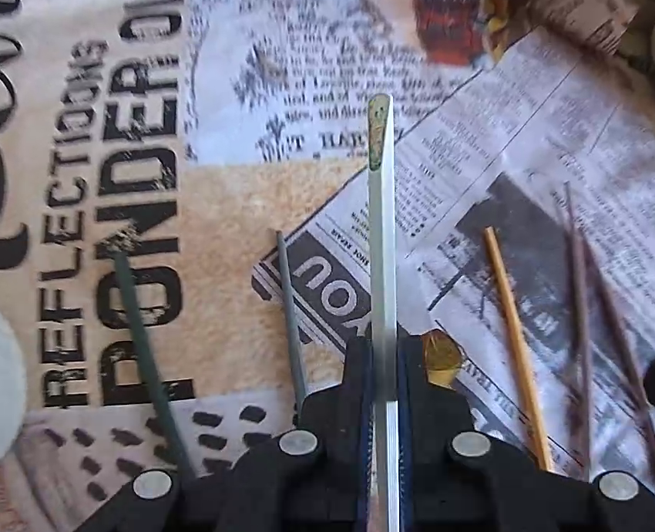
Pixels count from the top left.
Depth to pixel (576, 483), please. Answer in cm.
Estimated at 6.8 centimeters.

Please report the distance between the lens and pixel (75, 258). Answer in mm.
195 millimeters, roughly.

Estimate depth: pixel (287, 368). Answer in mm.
Depth: 194 millimeters.

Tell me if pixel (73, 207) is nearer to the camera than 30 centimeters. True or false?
true

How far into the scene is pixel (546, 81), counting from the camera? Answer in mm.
Its depth is about 296 millimeters.

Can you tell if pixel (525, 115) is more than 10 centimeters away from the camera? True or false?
true

